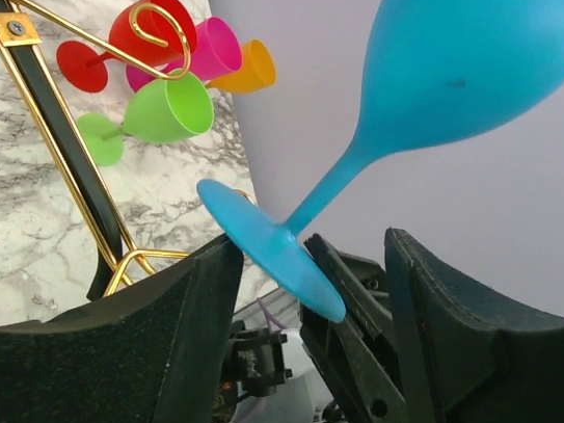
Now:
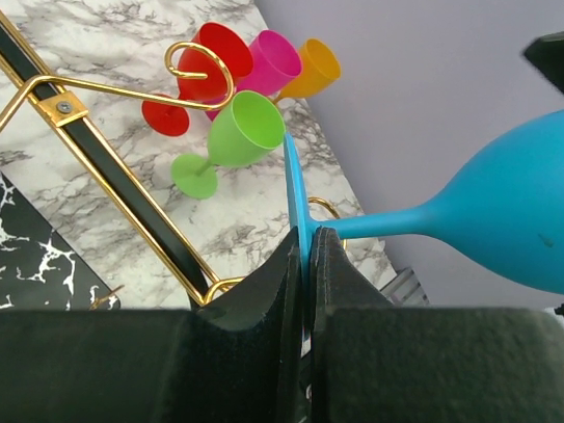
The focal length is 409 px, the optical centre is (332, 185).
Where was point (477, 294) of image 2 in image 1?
hidden
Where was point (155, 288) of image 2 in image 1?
[24, 248]
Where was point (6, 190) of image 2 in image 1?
out of view
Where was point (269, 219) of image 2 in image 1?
[167, 204]
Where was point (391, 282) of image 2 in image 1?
[269, 293]
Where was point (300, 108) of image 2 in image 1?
[224, 102]
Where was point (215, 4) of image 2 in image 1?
out of view
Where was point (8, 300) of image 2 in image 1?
out of view
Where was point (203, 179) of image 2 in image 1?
[108, 145]
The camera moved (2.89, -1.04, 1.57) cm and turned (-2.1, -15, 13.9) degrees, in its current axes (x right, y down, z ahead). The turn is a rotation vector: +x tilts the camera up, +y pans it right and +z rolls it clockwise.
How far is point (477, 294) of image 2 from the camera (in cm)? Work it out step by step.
Same point in image 1: hidden, so can't triangulate
Estimated depth ~ 81.9 cm
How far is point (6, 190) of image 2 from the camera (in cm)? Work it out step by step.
Same point in image 1: out of view, so can't triangulate
Estimated depth ~ 41.0 cm
